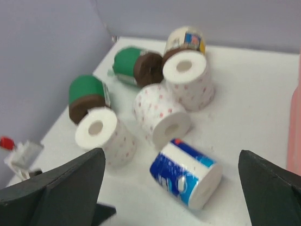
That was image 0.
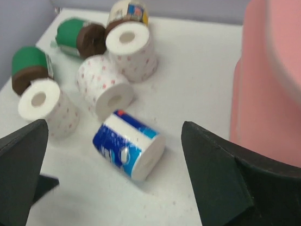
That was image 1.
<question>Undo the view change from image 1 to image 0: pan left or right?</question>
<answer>Right.</answer>
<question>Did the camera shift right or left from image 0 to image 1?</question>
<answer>Right.</answer>
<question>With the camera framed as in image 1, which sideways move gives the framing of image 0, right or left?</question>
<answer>Left.</answer>
